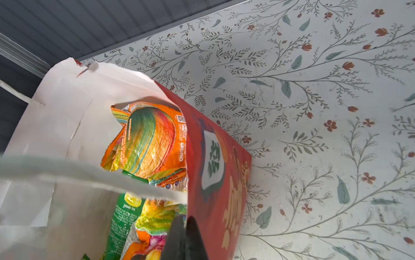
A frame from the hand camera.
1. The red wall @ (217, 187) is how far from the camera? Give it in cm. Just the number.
12.6
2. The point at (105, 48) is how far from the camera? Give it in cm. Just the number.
62.4
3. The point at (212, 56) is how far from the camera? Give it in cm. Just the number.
45.0
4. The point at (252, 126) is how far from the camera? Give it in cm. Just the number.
36.6
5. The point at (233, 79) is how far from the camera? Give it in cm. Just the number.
41.2
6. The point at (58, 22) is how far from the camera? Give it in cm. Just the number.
54.7
